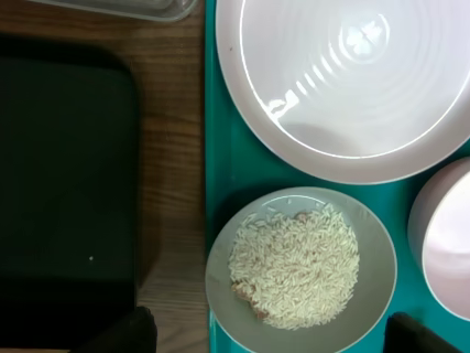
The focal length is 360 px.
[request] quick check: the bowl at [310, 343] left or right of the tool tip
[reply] right
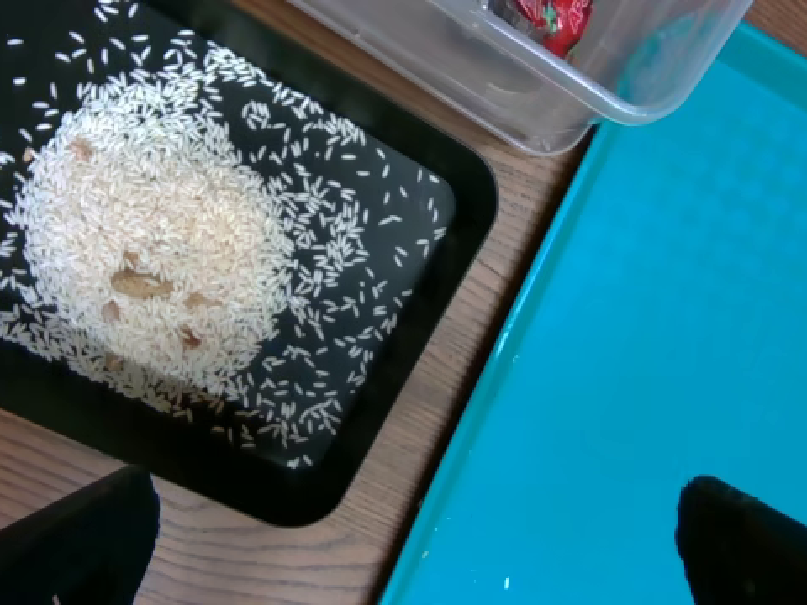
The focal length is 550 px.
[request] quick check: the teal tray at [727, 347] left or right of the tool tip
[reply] right
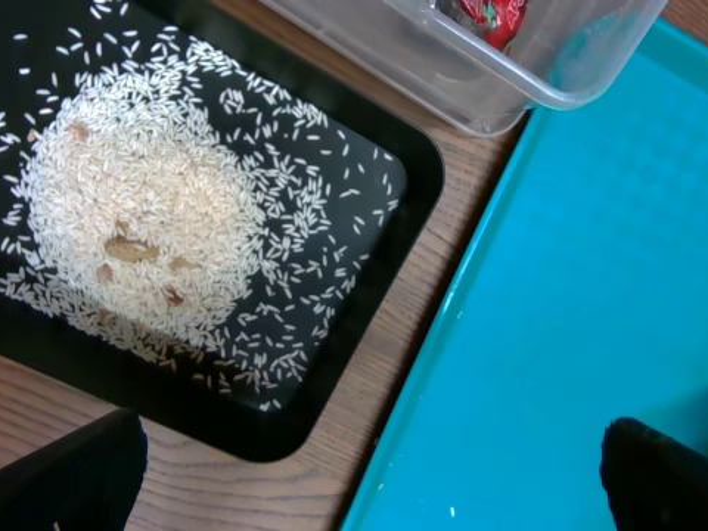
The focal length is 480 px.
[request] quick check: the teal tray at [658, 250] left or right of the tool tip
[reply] right
